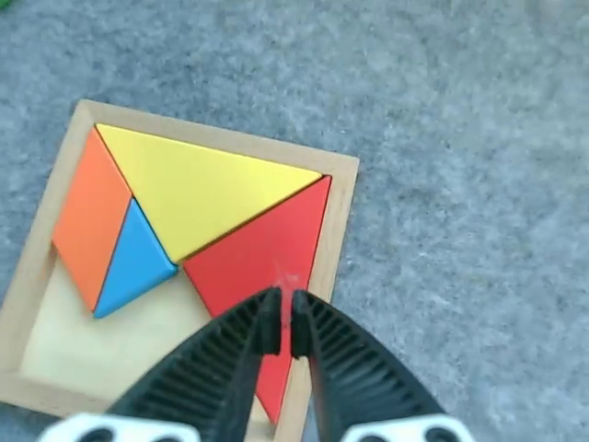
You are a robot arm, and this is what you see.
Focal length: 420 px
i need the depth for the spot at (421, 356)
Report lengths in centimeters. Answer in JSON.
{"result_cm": 17.0}
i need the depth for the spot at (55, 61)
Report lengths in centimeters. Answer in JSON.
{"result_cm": 20.3}
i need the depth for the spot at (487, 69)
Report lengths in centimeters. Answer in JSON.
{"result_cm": 19.9}
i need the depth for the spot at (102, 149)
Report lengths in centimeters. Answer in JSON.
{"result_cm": 18.5}
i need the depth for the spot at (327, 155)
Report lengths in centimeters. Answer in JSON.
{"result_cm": 18.5}
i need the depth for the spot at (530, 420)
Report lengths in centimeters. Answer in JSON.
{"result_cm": 16.5}
